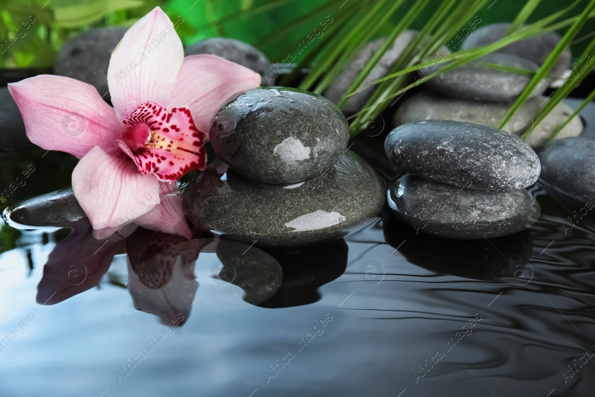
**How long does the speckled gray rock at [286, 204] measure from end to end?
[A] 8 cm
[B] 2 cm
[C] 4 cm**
A

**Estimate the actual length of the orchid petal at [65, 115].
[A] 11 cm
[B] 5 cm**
B

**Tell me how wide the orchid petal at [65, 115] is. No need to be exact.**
3 cm

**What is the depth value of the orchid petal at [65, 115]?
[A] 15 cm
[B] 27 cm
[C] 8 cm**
B

